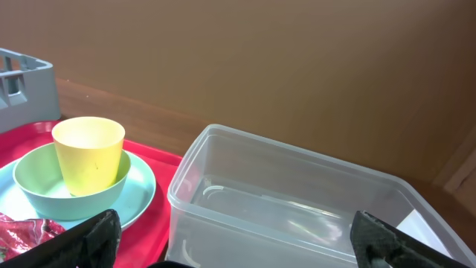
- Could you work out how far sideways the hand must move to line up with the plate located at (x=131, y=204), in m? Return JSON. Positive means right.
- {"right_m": -0.135}
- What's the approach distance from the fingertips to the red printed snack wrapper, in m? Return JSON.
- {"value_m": 0.083}
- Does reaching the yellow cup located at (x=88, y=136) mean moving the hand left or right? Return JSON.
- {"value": "left"}
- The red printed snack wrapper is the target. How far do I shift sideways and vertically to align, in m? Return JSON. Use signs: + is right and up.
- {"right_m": -0.188, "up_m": -0.099}
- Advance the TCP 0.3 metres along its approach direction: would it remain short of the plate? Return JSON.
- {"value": false}
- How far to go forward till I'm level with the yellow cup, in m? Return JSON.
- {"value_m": 0.187}
